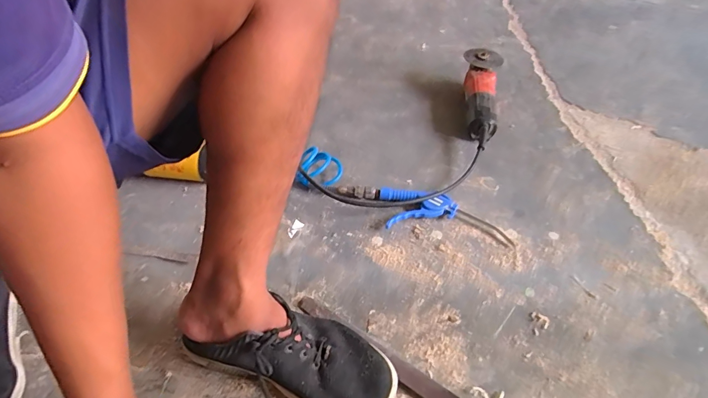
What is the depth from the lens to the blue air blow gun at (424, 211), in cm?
66.5
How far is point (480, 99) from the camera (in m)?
0.829
